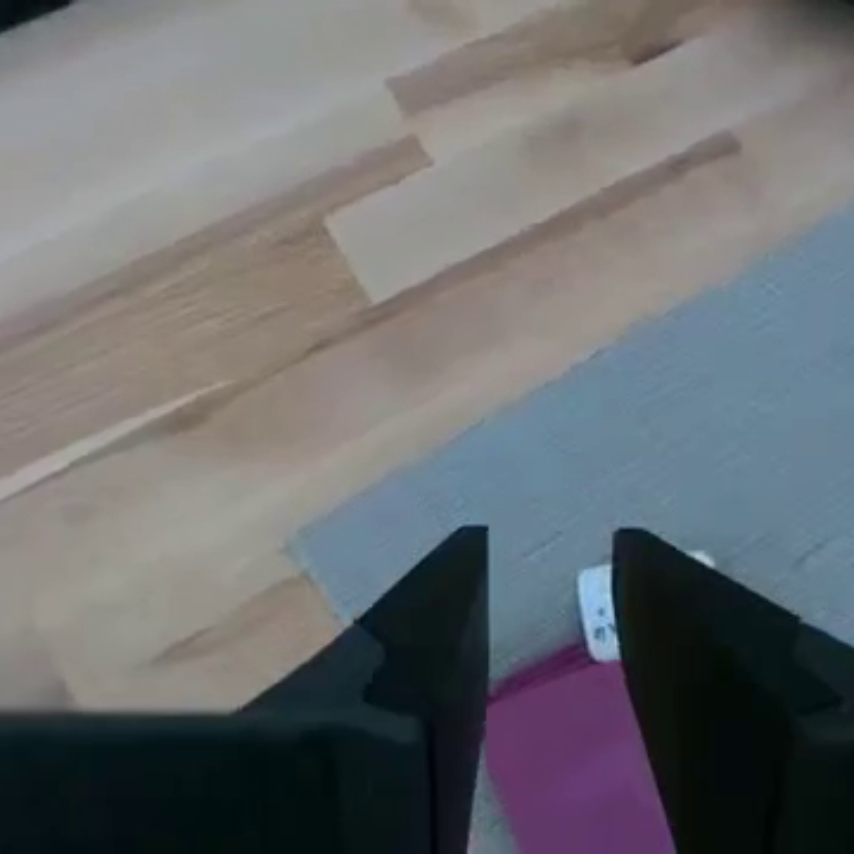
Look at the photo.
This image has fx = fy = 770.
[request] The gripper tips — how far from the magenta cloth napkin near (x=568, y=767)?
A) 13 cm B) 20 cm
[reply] B
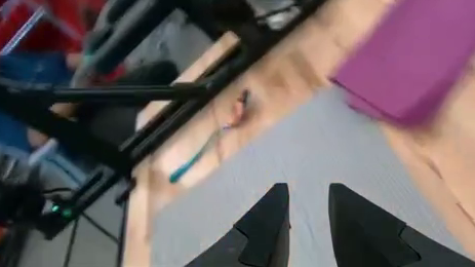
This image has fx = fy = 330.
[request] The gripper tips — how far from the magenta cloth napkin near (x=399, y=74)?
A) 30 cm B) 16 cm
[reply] A
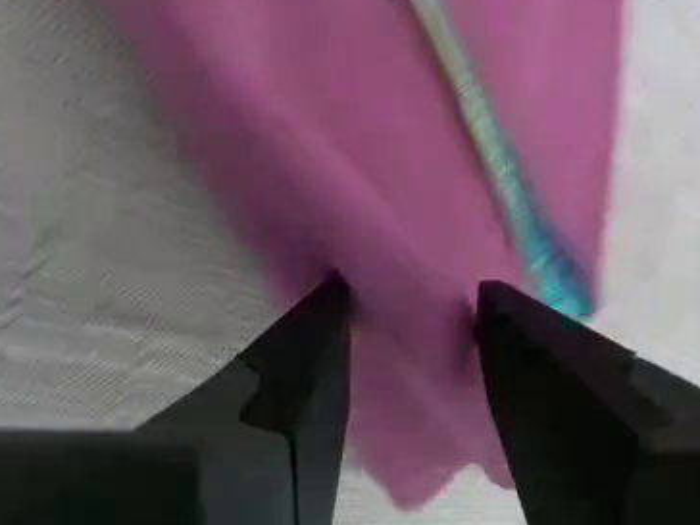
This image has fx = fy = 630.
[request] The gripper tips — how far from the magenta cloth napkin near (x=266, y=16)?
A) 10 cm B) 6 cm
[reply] B
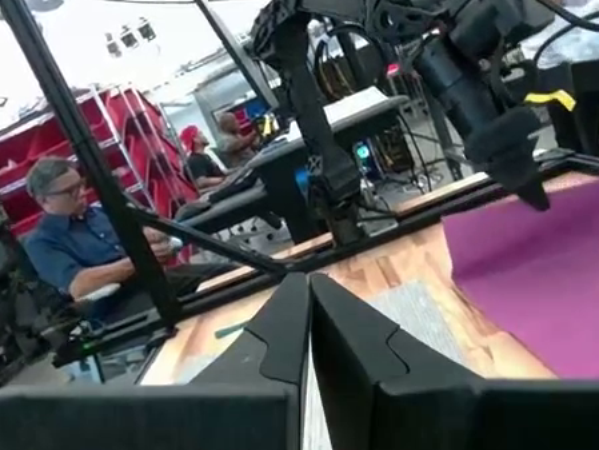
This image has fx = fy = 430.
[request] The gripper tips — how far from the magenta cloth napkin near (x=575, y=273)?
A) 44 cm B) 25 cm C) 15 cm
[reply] A
